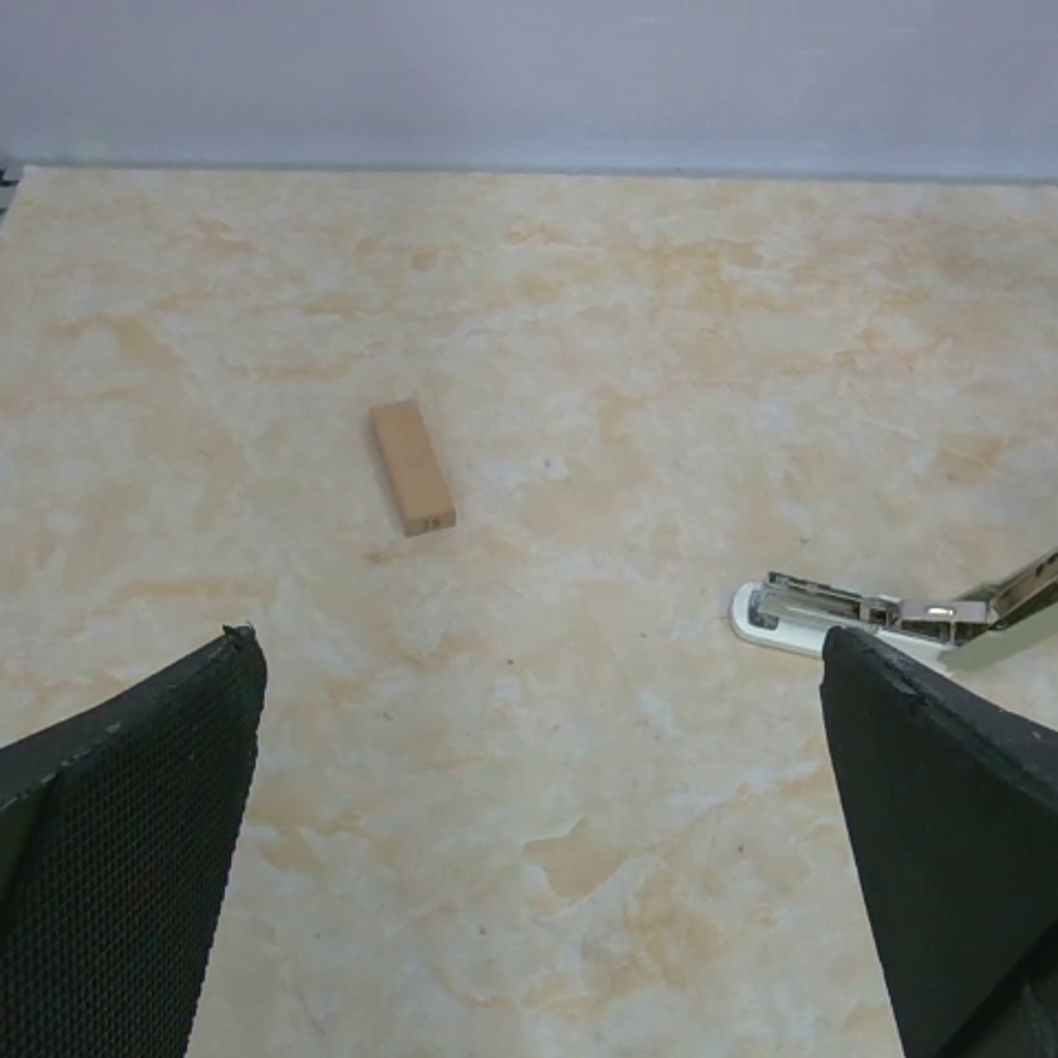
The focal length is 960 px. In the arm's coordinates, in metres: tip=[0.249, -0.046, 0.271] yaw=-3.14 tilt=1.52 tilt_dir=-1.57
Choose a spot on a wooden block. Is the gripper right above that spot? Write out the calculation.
Wooden block: at (415, 474)
Going straight down, the gripper lands at: (503, 997)
Gap right in the picture: about -0.051 m
Gap up in the picture: about 0.234 m
Picture right, in the arm's axes = (cos(yaw), sin(yaw)) = (cos(-3.14), sin(-3.14)) = (-1.000, -0.002)
Picture up, in the arm's axes = (-sin(yaw), cos(yaw)) = (0.002, -1.000)
Move = gap right * picture right + gap up * picture up = -0.051 * (-1.000, -0.002) + 0.234 * (0.002, -1.000) = (0.051, -0.234) m
Goal = tip + move = (0.249, -0.046) + (0.051, -0.234) = (0.300, -0.280) m
Distance to move = sqrt(0.051^2 + (-0.234)^2) = 0.239 m
Lined up (within 0.02 m)? 0.239 >= 0.02, so no
